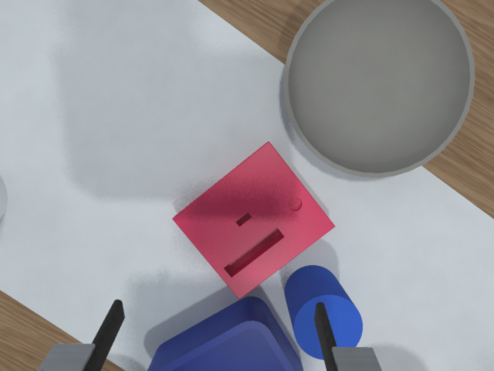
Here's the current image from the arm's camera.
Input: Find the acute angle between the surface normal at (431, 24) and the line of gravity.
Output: About 56 degrees
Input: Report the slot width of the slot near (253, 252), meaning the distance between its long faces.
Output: About 0.3 inches
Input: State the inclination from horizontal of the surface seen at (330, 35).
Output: About 36 degrees
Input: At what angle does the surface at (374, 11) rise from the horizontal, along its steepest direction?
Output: About 45 degrees
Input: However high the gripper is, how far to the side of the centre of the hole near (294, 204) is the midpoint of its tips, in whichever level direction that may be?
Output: About 2.0 inches
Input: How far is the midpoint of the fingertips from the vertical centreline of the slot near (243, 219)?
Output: About 0.8 inches
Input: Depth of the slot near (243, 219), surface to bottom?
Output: About 0.3 inches
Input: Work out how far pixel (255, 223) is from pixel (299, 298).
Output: About 2.2 inches
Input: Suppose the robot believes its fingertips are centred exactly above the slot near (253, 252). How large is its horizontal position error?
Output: About 0.6 inches
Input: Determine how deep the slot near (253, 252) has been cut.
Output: About 0.4 inches
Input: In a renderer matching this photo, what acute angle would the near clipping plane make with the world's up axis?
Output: About 84 degrees
